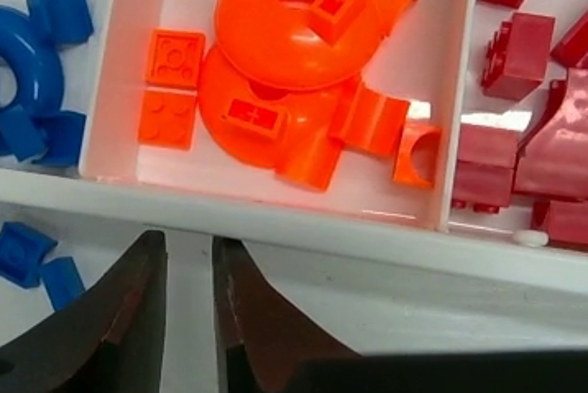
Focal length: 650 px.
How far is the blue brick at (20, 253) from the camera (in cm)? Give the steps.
Actual span ≈ 1.7 cm
Opposite edges: (8, 278), (33, 229)
Apparent span = √((33 - 8)² + (278 - 229)²) = 55 px
Depth = focal length · actual span / apparent span = 650 · 1.7 / 55 = 20.1 cm
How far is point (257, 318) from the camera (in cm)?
9.1
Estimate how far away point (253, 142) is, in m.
0.18
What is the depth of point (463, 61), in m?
0.14
